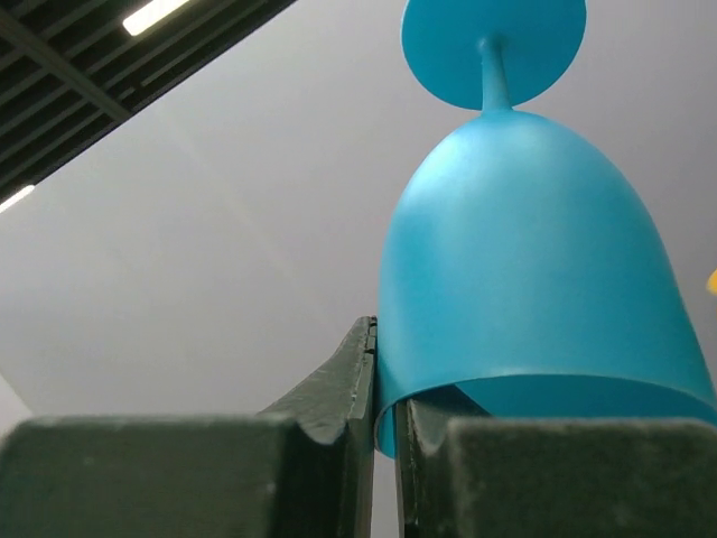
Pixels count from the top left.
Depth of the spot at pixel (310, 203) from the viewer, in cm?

About 70.9 centimeters

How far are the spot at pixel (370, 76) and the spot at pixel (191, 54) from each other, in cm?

About 165.0 centimeters

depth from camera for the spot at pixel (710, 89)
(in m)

About 0.712 meters

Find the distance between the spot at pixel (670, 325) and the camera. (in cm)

About 8.8 centimeters

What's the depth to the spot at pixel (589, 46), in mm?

About 712 millimeters

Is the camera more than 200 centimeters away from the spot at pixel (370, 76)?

No

